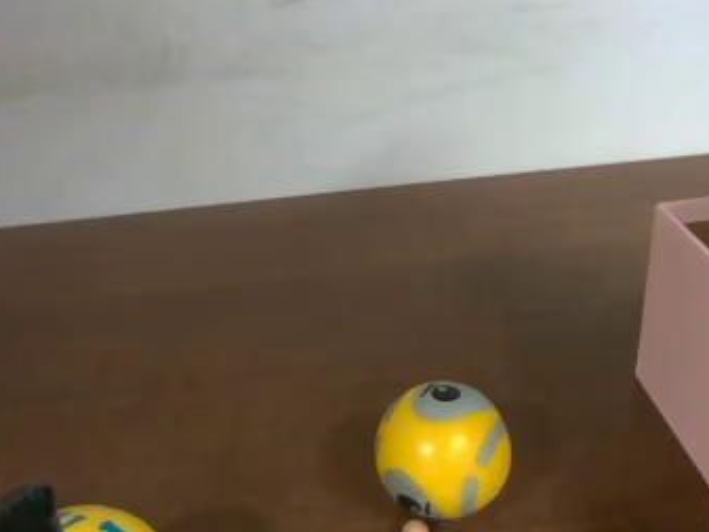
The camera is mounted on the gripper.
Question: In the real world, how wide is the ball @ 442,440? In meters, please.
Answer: 0.054 m

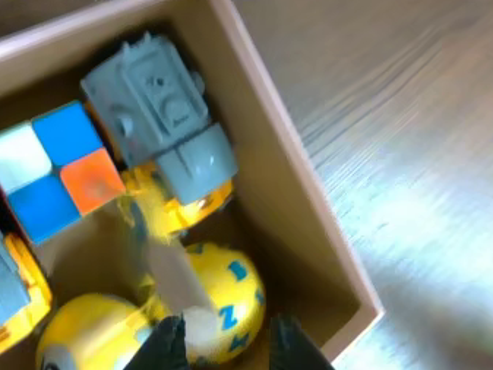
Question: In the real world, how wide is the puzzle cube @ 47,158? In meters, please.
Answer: 0.049 m

